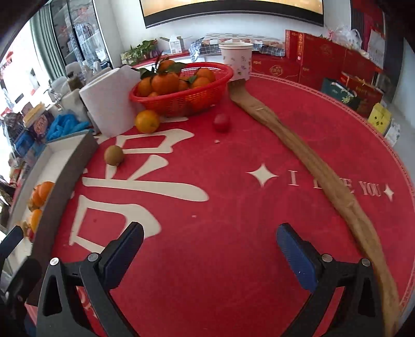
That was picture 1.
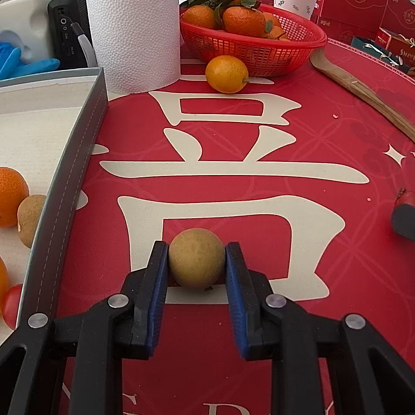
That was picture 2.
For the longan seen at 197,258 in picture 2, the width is 2.3 cm.
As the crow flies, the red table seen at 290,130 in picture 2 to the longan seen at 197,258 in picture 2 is 13.7 cm.
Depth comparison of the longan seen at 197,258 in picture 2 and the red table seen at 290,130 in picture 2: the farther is the red table.
